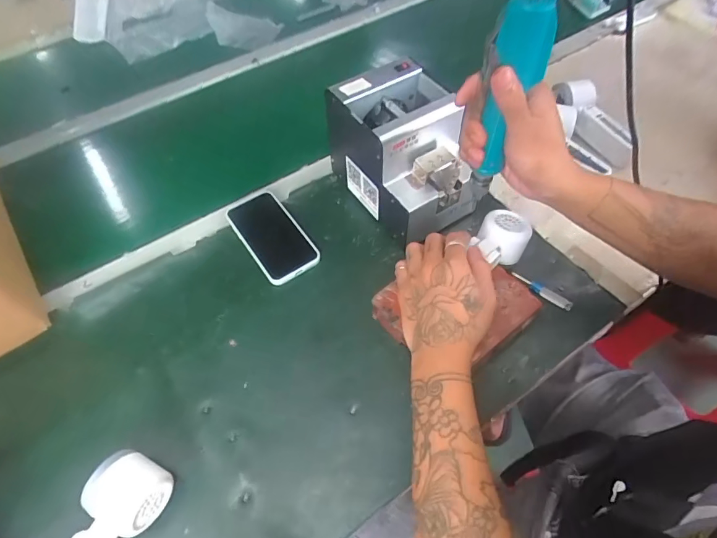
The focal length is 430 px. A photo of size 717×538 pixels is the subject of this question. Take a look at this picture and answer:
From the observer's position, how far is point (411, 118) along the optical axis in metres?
0.509

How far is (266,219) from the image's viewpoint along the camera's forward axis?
1.979ft

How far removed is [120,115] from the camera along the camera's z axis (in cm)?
83.1

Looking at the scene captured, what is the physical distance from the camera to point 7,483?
1.450 feet

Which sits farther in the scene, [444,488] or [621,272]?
[621,272]

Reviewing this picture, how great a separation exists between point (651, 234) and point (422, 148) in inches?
10.44

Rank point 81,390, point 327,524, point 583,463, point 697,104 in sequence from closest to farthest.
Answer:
point 327,524 < point 81,390 < point 583,463 < point 697,104

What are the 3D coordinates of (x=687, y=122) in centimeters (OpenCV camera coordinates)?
(55.1, -24.6, 72.3)

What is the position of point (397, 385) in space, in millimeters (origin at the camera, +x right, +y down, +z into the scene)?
(42, 127, 470)

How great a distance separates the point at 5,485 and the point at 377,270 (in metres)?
0.456

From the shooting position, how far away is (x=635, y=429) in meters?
0.575

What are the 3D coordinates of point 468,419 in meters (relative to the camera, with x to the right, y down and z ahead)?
(0.096, 0.131, 0.374)

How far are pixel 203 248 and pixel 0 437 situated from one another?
11.60 inches

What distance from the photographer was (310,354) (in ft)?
1.653

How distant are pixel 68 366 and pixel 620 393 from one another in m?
0.711

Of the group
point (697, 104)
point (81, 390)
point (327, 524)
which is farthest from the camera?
point (697, 104)

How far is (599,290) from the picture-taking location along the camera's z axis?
1.756 ft

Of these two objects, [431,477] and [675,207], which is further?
[675,207]

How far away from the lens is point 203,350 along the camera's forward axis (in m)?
0.511

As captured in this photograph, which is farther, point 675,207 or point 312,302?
point 312,302

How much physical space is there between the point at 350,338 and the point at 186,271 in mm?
229

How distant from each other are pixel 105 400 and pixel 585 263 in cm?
59.5

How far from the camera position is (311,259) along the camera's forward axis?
57.4cm
